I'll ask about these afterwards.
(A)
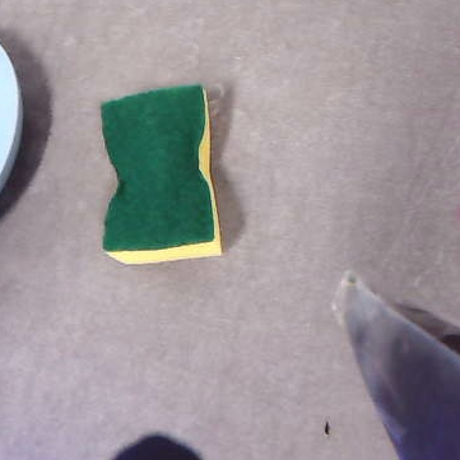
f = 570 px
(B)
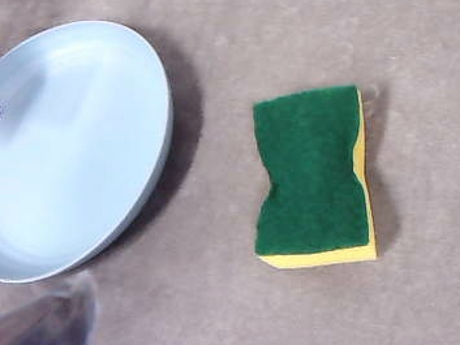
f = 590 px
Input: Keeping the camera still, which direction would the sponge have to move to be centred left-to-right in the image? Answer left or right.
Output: left
